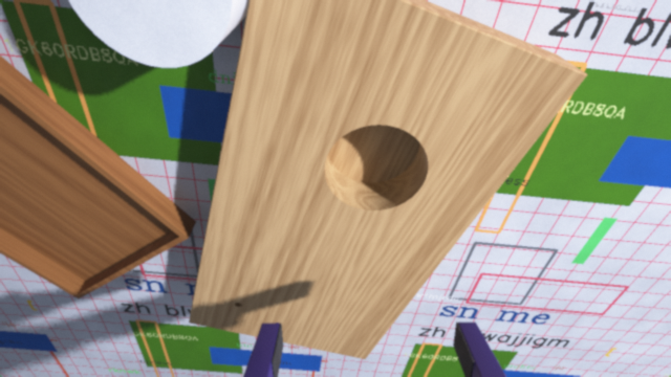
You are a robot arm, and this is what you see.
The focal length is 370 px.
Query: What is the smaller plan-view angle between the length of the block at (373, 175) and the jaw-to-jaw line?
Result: 70 deg
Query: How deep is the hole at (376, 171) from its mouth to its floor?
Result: 2cm
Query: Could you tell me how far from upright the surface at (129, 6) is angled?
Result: 90 deg
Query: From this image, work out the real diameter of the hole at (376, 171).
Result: 5cm
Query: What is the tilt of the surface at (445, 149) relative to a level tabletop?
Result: 0 deg
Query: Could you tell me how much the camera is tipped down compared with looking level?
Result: 53 deg
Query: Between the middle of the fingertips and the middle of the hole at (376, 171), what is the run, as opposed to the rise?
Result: 4cm
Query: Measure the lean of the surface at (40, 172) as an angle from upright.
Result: 90 deg
